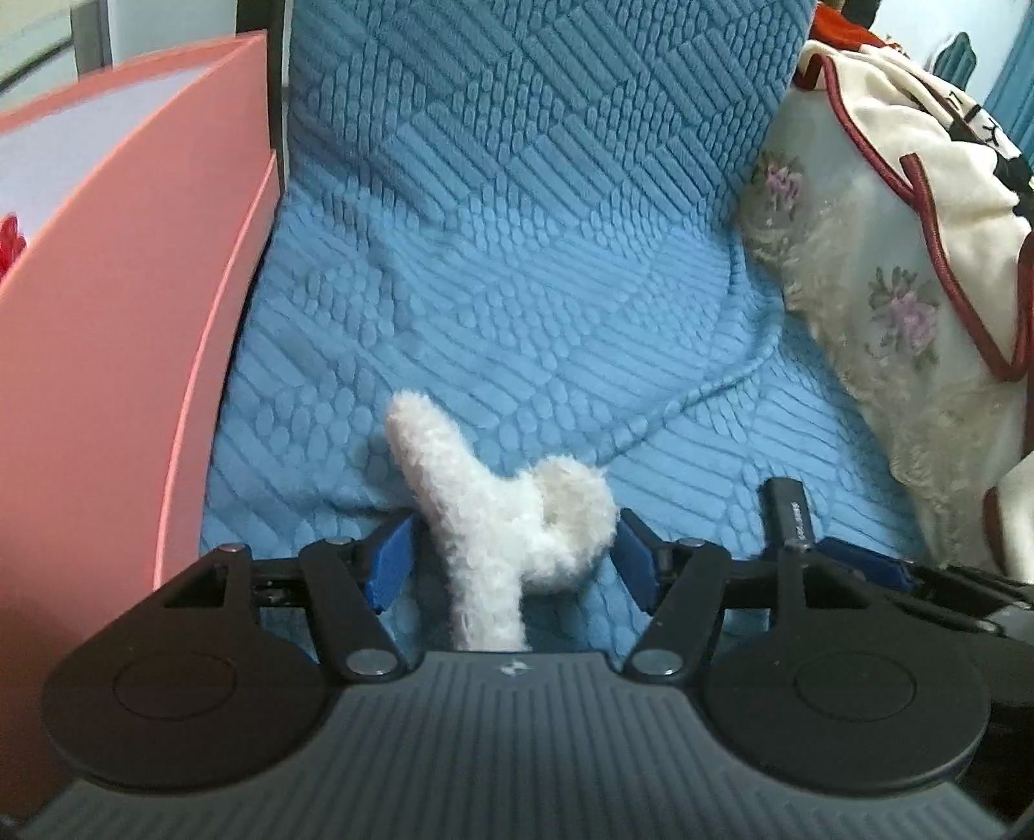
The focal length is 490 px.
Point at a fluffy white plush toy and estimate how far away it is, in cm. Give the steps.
Position in the image: (504, 517)
Edges: (431, 531), (603, 476)
Size in the image = sqrt((603 - 431)**2 + (531 - 476)**2) = 181 px
Actual size ~ 5.5 cm
Distance = focal length * actual size / size in the image = 490 * 5.5 / 181 = 14.9 cm
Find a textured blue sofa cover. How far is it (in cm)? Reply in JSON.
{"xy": [517, 259], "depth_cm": 28.3}
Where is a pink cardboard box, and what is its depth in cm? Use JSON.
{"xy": [116, 324], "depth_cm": 9.6}
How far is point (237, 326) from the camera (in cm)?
21.4
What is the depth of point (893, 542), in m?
0.207
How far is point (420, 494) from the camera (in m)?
0.142
